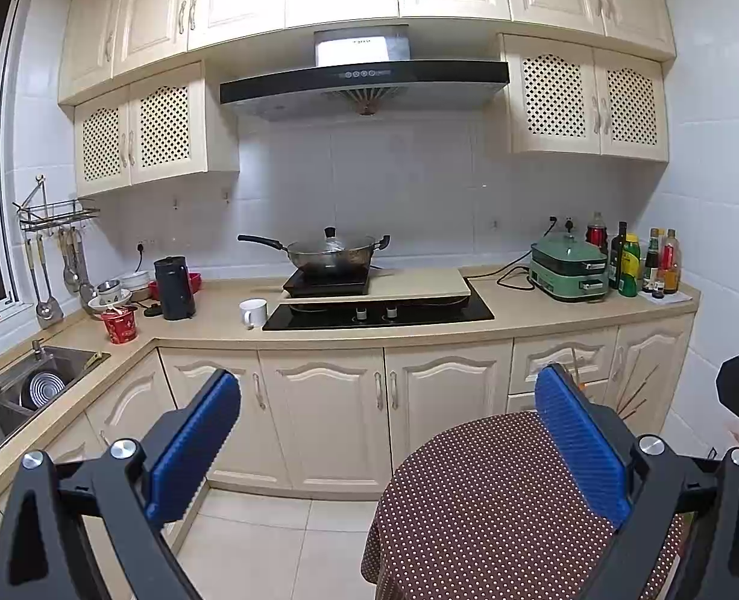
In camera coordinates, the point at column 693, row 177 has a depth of 95cm.
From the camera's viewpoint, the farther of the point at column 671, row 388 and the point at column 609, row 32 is the point at column 671, row 388.
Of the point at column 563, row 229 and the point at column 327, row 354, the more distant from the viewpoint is the point at column 563, row 229.
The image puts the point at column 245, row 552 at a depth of 110cm.
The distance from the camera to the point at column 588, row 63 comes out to 100cm.
